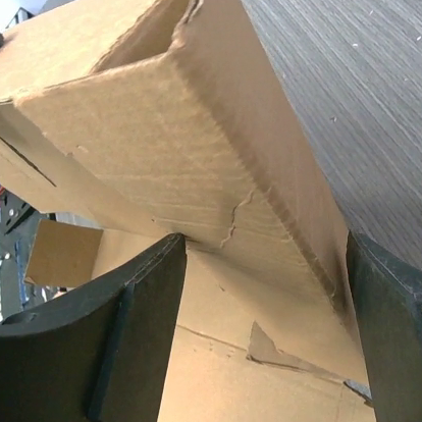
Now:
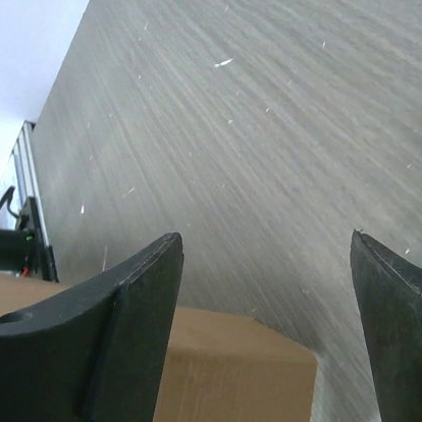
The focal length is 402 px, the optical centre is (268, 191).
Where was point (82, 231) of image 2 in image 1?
hidden
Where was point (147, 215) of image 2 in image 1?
hidden
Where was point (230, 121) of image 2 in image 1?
[355, 45]
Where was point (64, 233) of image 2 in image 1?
hidden
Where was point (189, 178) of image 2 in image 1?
hidden
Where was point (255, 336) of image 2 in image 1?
hidden
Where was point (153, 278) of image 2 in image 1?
on the gripper
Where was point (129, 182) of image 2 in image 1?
hidden
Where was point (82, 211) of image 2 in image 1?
hidden
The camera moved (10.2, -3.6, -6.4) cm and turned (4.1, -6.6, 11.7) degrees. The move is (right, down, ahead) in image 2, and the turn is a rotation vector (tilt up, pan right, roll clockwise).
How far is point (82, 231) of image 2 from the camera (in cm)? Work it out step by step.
Match in image 1: hidden, so can't triangulate
Depth by eye ≈ 50.5 cm
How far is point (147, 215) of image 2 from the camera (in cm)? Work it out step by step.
Match in image 1: hidden, so can't triangulate
Depth by eye ≈ 40.1 cm
